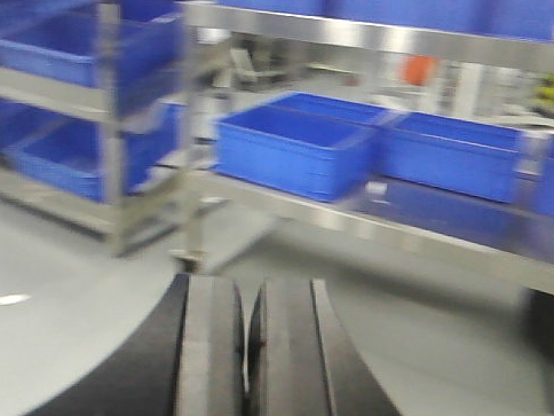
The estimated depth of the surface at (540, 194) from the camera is 5.2 ft.
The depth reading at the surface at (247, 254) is 6.6 ft.
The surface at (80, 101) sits 5.9 ft from the camera.
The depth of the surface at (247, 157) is 5.2 ft.
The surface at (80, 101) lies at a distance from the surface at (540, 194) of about 4.6 ft.
